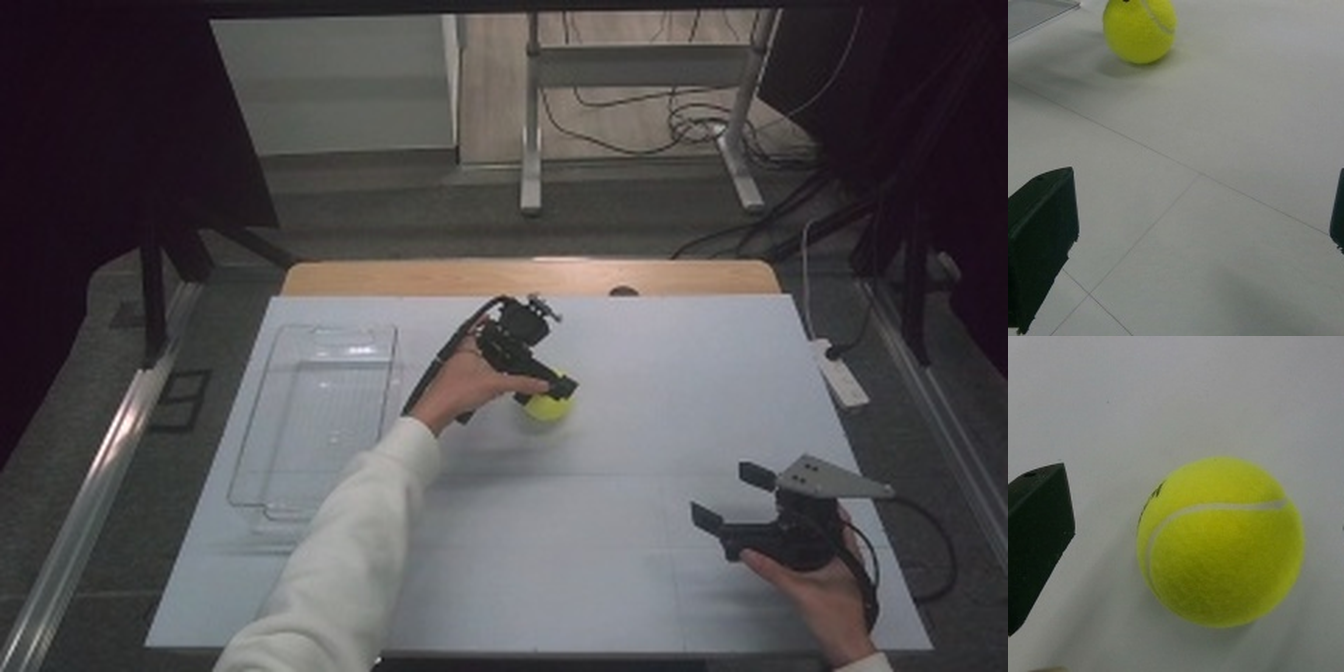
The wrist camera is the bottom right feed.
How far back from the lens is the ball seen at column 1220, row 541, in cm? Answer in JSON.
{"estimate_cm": 9.4}
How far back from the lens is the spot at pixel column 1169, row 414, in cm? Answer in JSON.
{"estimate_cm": 17.3}
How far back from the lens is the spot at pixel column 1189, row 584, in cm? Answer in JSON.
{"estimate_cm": 9.5}
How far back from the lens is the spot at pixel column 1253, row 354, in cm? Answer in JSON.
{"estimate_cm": 18.7}
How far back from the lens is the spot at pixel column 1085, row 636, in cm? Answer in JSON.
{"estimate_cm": 14.2}
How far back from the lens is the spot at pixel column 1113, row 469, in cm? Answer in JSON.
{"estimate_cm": 16.2}
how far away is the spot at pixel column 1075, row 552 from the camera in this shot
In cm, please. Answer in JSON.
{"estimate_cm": 15.0}
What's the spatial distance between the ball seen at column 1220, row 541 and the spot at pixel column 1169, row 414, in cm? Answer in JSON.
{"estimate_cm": 10.2}
